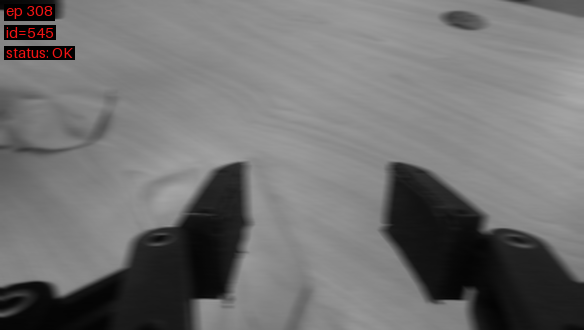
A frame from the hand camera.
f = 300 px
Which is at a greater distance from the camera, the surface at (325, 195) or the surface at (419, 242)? surface at (325, 195)
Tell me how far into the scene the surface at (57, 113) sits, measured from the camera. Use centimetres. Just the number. 25.3
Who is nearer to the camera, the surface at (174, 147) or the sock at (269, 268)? sock at (269, 268)
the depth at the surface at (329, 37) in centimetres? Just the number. 33.4
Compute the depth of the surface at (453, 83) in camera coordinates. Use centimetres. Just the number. 28.3
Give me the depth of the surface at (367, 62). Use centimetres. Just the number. 30.4
